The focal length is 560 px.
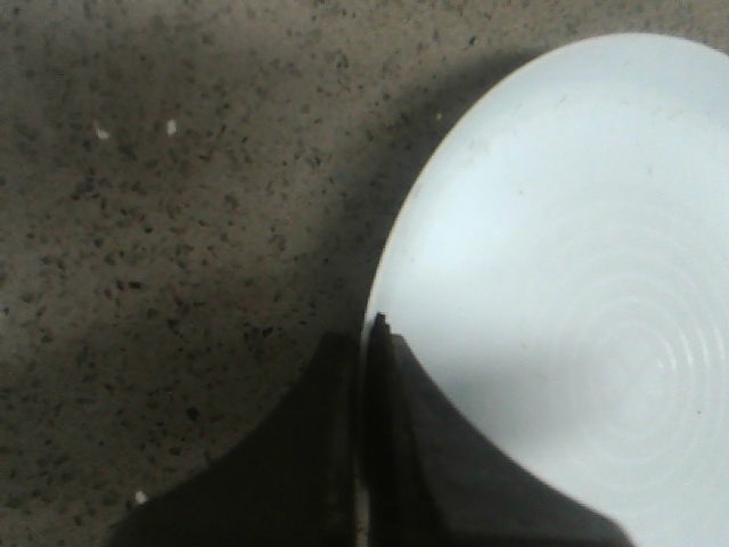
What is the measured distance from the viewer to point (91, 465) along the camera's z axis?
123 mm

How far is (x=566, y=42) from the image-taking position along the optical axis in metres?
0.189

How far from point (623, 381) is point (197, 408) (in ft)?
0.403

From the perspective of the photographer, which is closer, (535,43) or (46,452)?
(46,452)

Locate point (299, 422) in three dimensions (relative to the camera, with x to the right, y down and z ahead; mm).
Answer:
(-9, 25, 79)

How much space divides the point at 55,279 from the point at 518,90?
0.404 feet

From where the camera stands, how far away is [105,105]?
0.130 metres

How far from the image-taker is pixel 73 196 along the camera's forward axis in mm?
126

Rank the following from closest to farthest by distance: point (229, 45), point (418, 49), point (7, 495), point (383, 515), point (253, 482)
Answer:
1. point (253, 482)
2. point (383, 515)
3. point (7, 495)
4. point (229, 45)
5. point (418, 49)

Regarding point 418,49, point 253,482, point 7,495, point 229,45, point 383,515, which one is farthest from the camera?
point 418,49

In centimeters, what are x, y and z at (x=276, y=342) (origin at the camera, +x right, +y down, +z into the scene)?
(-2.3, 2.4, 14.1)

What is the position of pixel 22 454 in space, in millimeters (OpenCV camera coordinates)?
(-72, 43, 119)

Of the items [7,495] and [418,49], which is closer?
[7,495]

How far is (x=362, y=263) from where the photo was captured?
153 mm

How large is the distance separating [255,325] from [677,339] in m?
0.132

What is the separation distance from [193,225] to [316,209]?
0.105 ft

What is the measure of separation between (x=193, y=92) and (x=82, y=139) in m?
0.028

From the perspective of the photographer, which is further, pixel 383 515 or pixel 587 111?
pixel 587 111

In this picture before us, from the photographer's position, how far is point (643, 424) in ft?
0.562

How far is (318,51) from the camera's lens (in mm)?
153

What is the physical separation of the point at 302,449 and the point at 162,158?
0.088 metres

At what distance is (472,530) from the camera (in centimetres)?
5.6

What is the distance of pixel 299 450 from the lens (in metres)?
0.071
